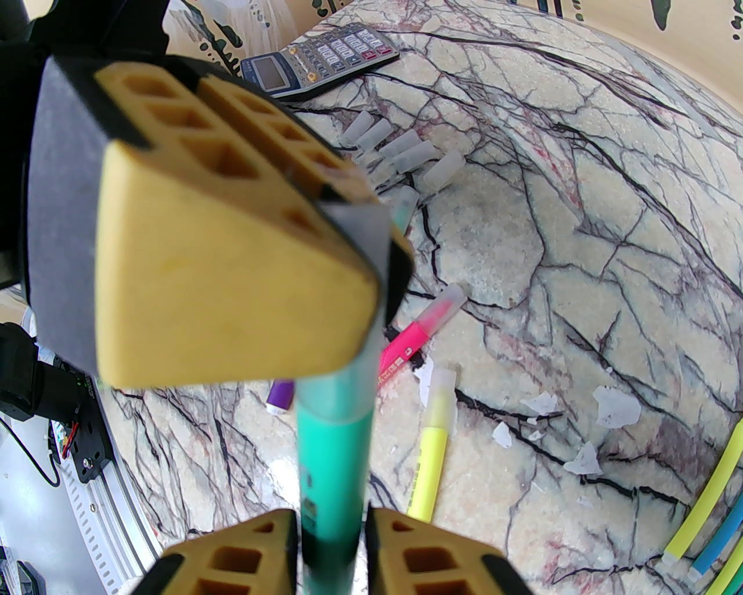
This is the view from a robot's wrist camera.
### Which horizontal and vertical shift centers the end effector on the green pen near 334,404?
0.2 cm left, 4.1 cm up.

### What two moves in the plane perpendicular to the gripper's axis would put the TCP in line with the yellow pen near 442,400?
6.0 cm right, 6.5 cm down.

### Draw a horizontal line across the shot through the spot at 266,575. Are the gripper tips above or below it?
Above.

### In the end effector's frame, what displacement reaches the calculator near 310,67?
3.0 cm left, 14.7 cm up, 41.9 cm forward.

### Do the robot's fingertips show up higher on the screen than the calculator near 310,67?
No.

